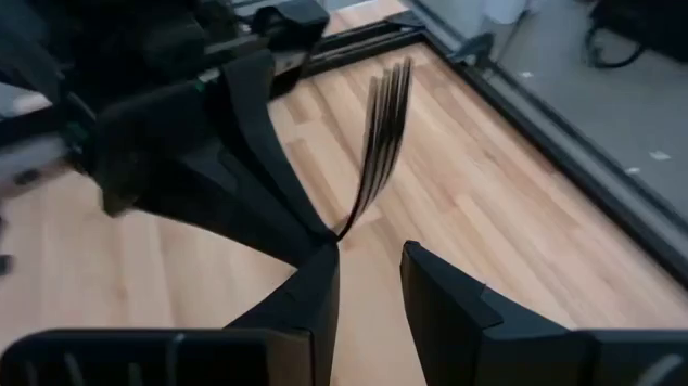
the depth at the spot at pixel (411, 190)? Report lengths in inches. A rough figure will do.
19
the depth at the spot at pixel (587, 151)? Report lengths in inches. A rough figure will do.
62
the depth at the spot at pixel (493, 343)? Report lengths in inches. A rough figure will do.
2
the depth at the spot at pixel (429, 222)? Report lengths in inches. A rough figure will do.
18
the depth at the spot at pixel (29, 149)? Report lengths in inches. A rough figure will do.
4
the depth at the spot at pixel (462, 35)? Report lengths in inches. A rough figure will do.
83
